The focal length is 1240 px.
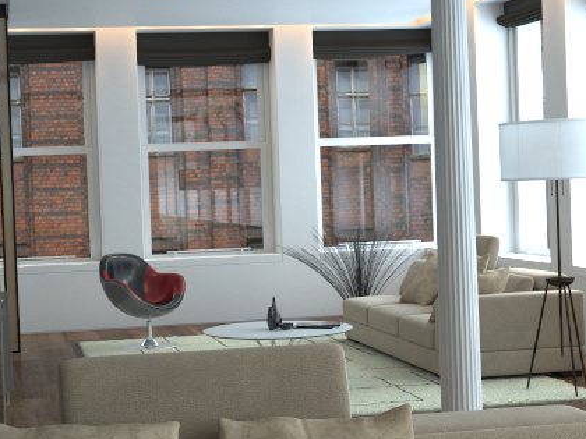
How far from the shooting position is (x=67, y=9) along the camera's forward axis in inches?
422

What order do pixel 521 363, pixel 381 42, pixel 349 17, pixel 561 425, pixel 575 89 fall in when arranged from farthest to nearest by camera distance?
pixel 381 42
pixel 349 17
pixel 575 89
pixel 521 363
pixel 561 425

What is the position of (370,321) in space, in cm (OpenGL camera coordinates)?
(62, -82, -1002)

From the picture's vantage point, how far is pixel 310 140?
12.8 metres

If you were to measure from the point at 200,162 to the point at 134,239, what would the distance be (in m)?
1.12

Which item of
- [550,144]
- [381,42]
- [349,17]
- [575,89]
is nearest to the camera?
[550,144]

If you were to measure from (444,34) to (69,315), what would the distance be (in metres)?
7.45

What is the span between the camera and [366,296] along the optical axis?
1160cm

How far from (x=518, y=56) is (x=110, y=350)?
4.58 meters

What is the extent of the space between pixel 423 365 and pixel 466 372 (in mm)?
3201

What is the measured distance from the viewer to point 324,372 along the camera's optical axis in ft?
11.1

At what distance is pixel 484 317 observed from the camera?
8.42 metres

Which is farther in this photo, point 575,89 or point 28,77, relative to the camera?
point 28,77

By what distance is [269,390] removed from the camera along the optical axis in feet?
11.0

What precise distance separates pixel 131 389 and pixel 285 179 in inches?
374

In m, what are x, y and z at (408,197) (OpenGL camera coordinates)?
(1.23, 0.24, -13.36)

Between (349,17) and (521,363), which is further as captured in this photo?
(349,17)

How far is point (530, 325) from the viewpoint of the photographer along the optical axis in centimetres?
850

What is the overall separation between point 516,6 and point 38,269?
17.1 ft

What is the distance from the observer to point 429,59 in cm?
1342

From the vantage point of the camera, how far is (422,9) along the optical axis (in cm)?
1174

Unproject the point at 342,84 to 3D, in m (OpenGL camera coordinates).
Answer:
(0.52, 1.44, -13.22)

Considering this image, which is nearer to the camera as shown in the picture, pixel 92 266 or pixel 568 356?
pixel 568 356
